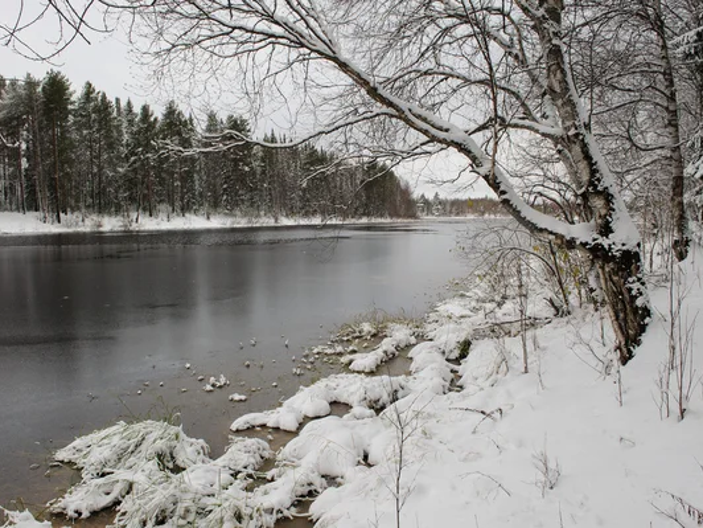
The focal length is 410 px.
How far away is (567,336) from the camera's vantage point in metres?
5.15

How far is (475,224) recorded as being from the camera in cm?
903

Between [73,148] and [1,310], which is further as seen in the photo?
[73,148]

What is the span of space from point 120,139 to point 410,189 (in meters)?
46.0

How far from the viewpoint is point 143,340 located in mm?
8550

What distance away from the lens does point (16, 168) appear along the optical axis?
37.9m

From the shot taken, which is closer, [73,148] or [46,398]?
[46,398]

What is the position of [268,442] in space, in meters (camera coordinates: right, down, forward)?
(-0.94, 2.04, 4.71)

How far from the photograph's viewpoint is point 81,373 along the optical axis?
689cm

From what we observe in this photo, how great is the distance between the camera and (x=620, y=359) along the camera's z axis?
3586 millimetres

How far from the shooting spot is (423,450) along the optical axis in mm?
3556

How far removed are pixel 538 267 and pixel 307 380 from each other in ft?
16.0

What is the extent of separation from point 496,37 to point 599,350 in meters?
3.44

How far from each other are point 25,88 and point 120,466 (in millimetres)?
39052

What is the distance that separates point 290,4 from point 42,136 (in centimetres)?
4144

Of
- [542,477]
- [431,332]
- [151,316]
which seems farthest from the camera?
[151,316]

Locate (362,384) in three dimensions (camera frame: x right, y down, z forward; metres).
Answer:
(0.15, 1.66, 5.73)

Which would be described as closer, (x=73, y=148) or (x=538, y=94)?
(x=538, y=94)

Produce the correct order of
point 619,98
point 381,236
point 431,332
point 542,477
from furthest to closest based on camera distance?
point 381,236, point 431,332, point 619,98, point 542,477

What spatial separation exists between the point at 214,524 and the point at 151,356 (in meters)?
5.31

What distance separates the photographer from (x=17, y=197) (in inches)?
1622

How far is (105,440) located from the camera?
440cm

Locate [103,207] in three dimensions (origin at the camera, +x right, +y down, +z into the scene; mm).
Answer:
(-26934, -6184, 44453)
